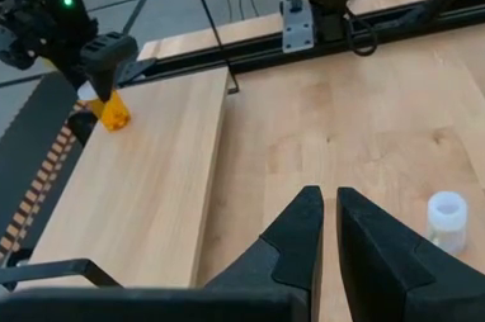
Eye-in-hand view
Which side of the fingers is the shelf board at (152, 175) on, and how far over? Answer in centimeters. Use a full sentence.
The sideways correction needed to align the end effector with the shelf board at (152, 175) is 17.3 centimeters left.
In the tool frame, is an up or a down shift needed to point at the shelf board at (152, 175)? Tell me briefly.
Go down.
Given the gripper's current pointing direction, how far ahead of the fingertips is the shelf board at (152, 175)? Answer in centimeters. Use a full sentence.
The along-axis distance from the fingertips to the shelf board at (152, 175) works out to 34.7 centimeters.
